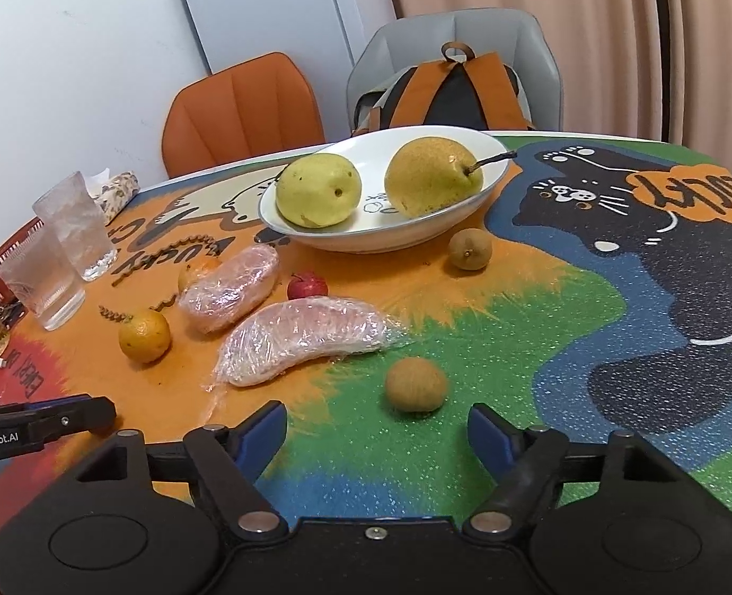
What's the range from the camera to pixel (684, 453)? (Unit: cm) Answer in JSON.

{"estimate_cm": 11.9}

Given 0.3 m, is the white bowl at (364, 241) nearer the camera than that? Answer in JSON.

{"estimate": true}

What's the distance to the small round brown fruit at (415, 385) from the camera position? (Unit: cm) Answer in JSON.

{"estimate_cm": 16.7}

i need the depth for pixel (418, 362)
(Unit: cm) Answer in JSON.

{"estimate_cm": 17.3}

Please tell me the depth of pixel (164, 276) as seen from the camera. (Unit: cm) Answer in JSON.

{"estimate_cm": 35.3}

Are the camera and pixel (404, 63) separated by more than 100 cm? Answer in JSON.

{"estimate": false}

